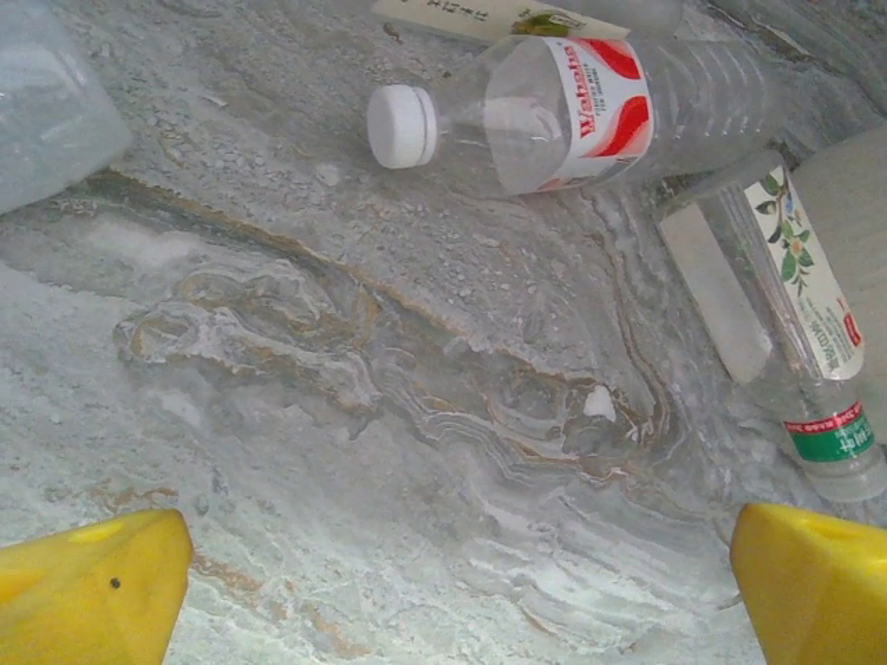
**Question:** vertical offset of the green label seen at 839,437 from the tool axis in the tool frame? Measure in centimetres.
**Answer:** 11.0 cm down

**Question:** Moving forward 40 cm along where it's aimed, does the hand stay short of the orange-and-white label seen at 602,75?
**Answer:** No

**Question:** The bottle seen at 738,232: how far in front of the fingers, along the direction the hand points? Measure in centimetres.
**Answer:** 20.3 cm

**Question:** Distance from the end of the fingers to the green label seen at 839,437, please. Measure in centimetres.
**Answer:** 30.0 cm

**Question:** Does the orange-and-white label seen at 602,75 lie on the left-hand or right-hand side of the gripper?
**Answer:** Right

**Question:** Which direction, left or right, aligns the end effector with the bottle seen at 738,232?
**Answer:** Right

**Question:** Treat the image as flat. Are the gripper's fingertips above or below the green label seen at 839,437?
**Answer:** Below

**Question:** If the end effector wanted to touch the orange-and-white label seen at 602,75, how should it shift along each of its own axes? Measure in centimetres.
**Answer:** 6.2 cm right, 7.2 cm up, 19.1 cm forward

